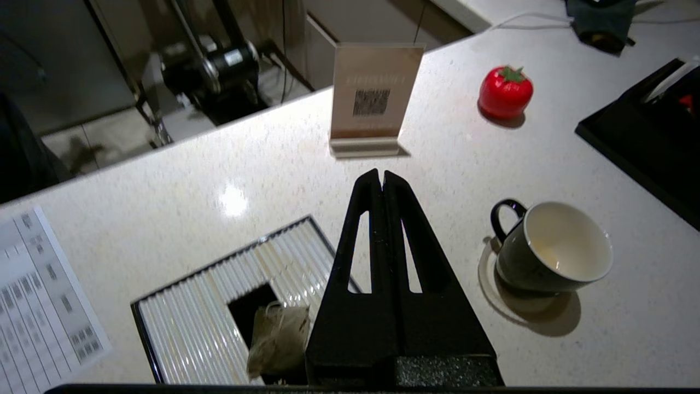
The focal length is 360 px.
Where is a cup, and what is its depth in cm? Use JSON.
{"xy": [555, 253], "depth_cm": 37.9}
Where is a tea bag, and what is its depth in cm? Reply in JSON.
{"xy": [280, 323], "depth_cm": 21.4}
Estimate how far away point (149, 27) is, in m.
1.416
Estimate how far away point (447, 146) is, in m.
0.523
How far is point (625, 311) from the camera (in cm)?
41.7
